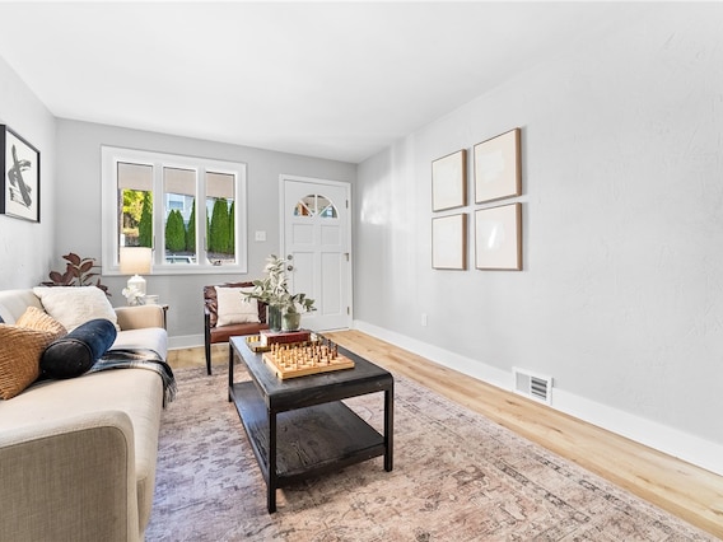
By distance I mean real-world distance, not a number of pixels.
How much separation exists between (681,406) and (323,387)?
1.82 meters

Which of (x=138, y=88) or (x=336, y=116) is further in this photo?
(x=336, y=116)

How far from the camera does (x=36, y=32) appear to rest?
208 centimetres

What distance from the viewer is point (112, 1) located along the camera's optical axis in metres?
1.84

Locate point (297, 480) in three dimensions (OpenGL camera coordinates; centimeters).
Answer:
(-26, -84, -138)

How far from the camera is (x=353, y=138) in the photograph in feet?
12.6

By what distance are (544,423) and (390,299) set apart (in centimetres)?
225

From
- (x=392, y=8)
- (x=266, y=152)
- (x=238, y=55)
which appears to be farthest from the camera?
(x=266, y=152)

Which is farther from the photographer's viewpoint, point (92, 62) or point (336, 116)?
point (336, 116)

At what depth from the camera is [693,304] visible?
1.72 meters

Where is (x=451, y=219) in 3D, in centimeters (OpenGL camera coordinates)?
(81, 46, -311)

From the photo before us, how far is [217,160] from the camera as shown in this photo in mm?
3958

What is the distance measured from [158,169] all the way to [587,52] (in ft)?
12.8

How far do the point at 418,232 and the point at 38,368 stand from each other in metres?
3.04

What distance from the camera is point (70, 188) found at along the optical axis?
333 centimetres

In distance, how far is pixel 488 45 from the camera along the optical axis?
7.24 feet

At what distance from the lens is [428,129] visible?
346 centimetres

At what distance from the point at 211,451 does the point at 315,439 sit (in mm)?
577

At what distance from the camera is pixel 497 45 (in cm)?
221

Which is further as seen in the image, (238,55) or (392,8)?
(238,55)

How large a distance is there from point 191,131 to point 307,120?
51.2 inches

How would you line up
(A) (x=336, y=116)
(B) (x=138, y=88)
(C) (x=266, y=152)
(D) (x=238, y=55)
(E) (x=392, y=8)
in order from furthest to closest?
(C) (x=266, y=152) → (A) (x=336, y=116) → (B) (x=138, y=88) → (D) (x=238, y=55) → (E) (x=392, y=8)

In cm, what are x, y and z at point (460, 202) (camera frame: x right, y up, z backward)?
(85, 59, -299)
